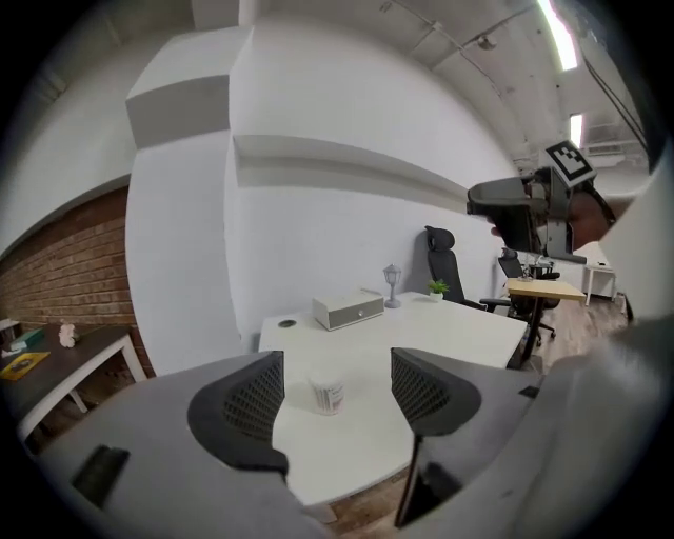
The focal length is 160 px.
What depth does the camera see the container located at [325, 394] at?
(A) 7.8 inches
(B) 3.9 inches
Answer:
A
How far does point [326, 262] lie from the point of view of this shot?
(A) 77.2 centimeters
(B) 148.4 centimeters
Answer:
A
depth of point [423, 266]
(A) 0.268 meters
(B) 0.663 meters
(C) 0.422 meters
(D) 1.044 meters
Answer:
D
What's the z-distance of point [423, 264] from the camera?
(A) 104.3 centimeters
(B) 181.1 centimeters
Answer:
A
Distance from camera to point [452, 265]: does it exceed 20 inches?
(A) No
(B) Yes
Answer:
B
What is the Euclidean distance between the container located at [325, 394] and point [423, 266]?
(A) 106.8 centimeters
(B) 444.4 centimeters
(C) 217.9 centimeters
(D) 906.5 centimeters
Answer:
A
